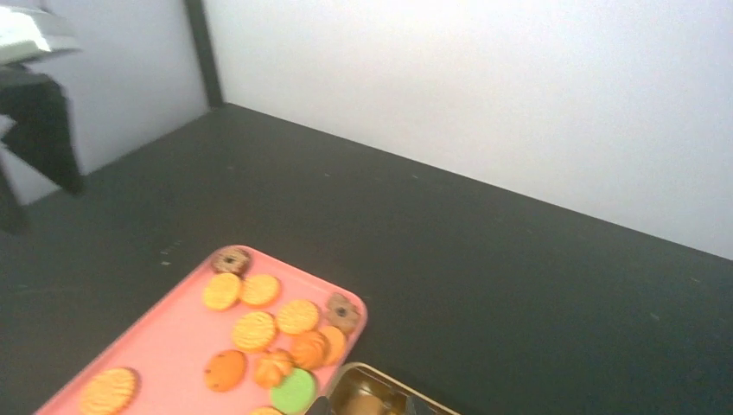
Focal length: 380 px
Query: how far away is pixel x=271, y=326 from the camera in this shot
Answer in a sentence.
Result: That's 412mm.
Query: Quick one: depth of pixel x=289, y=18? Answer in a sentence.
Result: It's roughly 684mm from the lens.
Query: Which sits closer to the camera, pixel x=434, y=91 or pixel x=88, y=379, in this frame? Answer in a sentence.
Result: The closer one is pixel x=88, y=379.
